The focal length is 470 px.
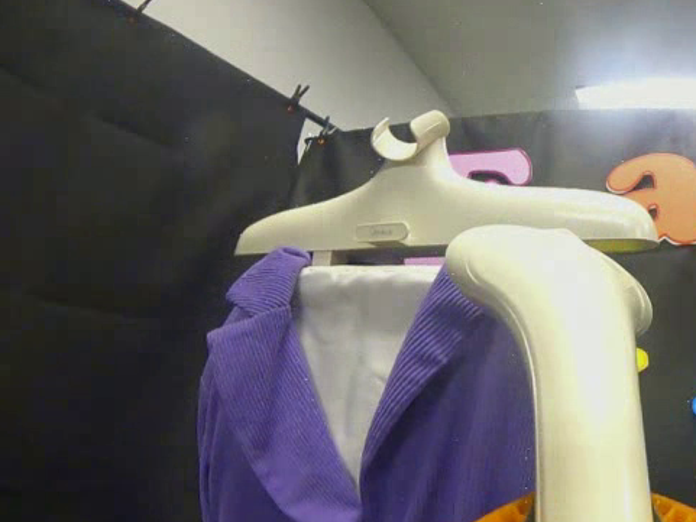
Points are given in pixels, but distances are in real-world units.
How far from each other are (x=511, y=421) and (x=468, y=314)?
0.078 metres

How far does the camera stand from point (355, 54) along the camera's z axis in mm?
2703

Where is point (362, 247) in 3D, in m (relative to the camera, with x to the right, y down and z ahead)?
(0.012, -0.012, 0.390)

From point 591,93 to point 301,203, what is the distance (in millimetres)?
2773

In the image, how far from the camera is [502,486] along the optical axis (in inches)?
9.34

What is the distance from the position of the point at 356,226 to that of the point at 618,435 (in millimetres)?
327

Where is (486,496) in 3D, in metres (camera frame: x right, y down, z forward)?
(0.066, 0.156, 0.237)

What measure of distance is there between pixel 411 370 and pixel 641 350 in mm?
616

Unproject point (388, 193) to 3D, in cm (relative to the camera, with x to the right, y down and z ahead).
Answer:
(3.3, -6.6, 40.8)

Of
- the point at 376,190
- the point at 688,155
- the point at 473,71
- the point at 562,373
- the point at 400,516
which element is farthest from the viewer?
the point at 473,71

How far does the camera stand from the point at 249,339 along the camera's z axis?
35.5cm

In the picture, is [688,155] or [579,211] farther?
[688,155]

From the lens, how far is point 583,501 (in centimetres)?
8.9

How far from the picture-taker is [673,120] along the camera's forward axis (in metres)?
0.828

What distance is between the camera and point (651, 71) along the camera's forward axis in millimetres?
2568

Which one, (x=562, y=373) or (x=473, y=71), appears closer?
(x=562, y=373)

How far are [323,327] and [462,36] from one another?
124.93 inches

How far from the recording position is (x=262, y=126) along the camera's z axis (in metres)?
1.359

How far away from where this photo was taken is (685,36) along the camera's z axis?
2086 millimetres

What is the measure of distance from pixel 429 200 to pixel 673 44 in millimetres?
3008

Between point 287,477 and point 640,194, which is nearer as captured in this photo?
point 287,477

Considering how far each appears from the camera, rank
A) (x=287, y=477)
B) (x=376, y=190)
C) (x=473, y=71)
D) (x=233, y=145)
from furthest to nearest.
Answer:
1. (x=473, y=71)
2. (x=233, y=145)
3. (x=376, y=190)
4. (x=287, y=477)

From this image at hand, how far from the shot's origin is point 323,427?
1.055 ft
